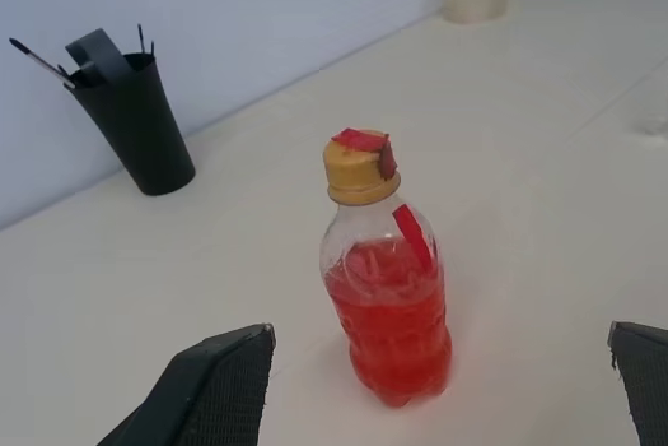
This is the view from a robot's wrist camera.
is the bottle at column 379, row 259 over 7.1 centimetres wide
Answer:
nope
